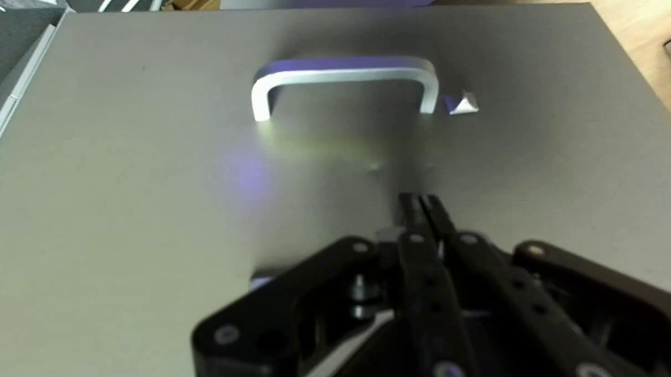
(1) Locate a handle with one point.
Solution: (346, 70)
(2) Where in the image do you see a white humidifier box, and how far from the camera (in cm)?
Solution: I don't see a white humidifier box.
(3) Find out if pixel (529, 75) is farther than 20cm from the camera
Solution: yes
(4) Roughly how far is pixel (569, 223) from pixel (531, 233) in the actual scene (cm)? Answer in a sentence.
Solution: The distance is about 2.0cm.
